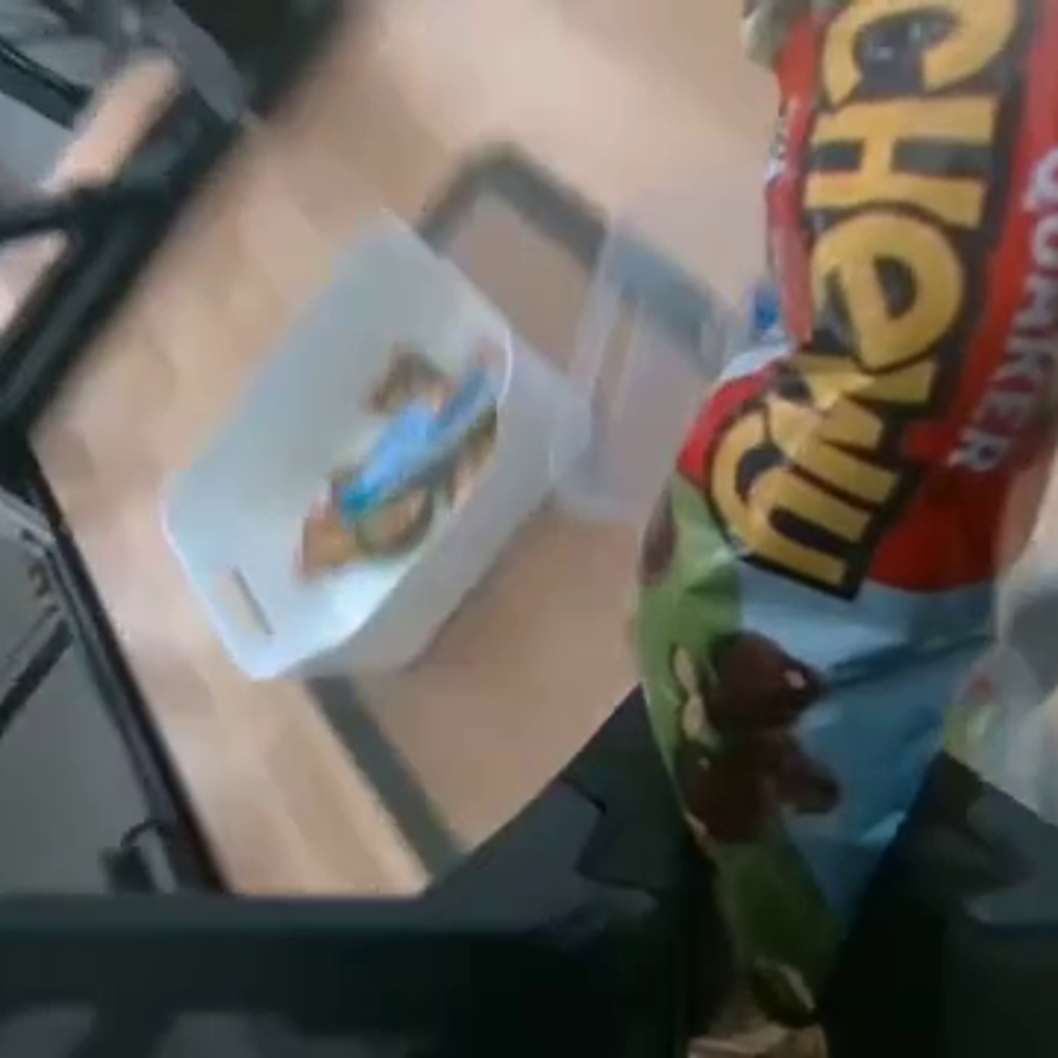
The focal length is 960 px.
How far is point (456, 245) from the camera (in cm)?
54.3
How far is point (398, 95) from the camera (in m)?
0.595
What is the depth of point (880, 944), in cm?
7.5
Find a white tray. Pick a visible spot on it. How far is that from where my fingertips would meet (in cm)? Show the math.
Where the fingertips would meet: pixel (752, 692), depth ~ 10.9 cm
White tray: pixel (318, 377), depth ~ 50.0 cm
Ahead = object depth - fingertip depth = 50.0 - 10.9 = 39.1 cm
Right of the fingertips ~ -18.8 cm
Down from the fingertips ~ -9.8 cm
Distance = sqrt(ahead**2 + right**2 + down**2) = sqrt(39.1**2 + (-18.8)**2 + (-9.8)**2) = 44.5 cm
